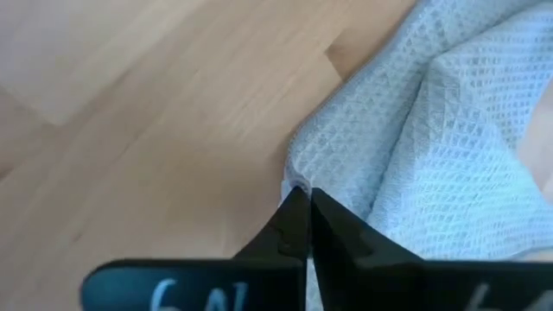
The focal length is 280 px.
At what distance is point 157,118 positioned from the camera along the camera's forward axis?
0.318 feet

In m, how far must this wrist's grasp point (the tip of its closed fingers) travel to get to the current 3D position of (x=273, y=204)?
0.02

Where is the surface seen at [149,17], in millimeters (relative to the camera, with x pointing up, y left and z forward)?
(45, 41, 91)

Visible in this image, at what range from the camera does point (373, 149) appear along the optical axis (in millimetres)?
137

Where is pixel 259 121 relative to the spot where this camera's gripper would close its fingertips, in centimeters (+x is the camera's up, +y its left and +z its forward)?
(3.2, 1.7, 0.8)

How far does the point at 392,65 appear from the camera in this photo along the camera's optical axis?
0.451ft

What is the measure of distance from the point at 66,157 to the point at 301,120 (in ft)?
0.29

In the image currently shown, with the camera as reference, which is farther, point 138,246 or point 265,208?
point 265,208

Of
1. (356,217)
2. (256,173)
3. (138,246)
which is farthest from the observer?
(256,173)

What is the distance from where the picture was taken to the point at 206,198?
110 millimetres

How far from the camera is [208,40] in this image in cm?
10.2

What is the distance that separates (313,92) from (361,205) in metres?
0.06

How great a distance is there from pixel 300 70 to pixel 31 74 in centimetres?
9.3

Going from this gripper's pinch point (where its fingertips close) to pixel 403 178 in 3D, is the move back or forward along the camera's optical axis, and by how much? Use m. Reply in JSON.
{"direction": "forward", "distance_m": 0.028}

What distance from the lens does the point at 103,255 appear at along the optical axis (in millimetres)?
94

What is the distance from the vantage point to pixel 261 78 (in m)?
0.12

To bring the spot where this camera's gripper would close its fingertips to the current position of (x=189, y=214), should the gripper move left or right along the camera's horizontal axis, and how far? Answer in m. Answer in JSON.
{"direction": "left", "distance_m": 0.043}

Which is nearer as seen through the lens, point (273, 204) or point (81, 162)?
point (81, 162)

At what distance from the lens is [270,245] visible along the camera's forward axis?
0.206 ft

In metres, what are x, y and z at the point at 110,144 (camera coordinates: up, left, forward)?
(0.003, 0.054, 0.091)

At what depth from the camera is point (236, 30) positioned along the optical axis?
10.7cm

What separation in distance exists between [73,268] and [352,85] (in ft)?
0.43

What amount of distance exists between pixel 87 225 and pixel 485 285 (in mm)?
104

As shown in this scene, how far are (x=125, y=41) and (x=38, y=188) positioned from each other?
5.2 centimetres

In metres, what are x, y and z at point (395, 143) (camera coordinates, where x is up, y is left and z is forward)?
(0.005, -0.061, 0.142)

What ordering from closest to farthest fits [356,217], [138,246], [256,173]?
[356,217] → [138,246] → [256,173]

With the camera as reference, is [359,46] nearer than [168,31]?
No
